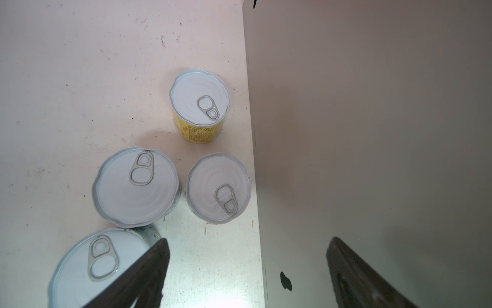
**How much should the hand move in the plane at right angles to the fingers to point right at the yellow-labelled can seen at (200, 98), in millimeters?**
Left: 57 mm, then up: 46 mm.

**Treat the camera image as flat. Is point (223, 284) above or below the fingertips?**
Below.

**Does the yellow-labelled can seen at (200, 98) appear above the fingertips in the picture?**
Yes.

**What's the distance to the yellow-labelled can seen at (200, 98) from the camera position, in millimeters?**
216 mm.

